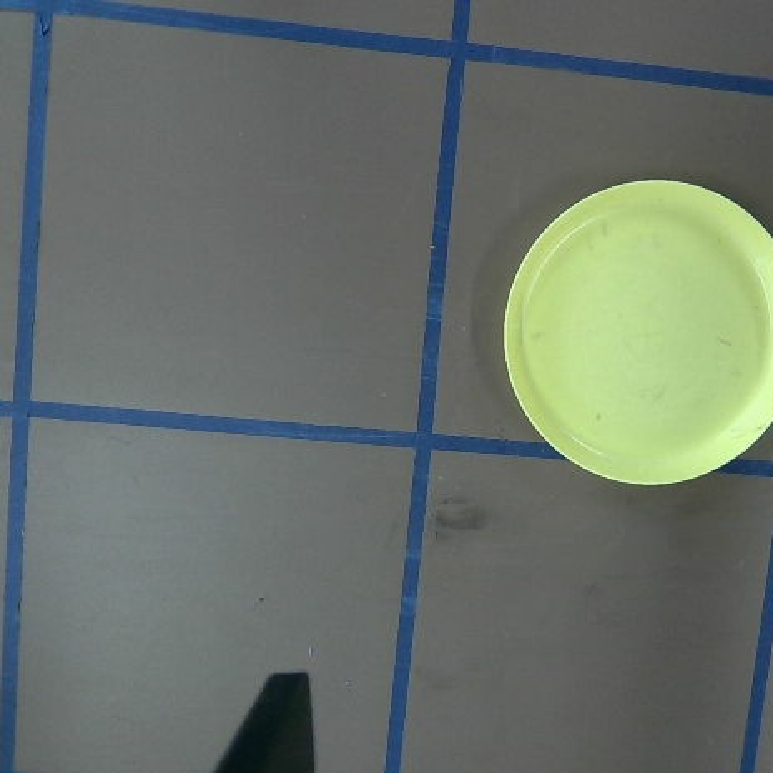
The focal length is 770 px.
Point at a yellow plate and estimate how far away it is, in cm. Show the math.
Location: (654, 315)
Edges: (653, 182), (653, 482)
Span in pixels = 482 − 182 = 300 px
Real span ≈ 18.3 cm
Distance = focal length × real span ÷ span in pixels = 770 × 18.3 ÷ 300 = 47.0 cm
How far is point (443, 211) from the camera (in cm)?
46.8
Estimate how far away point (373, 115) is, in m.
0.460
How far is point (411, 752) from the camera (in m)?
0.500
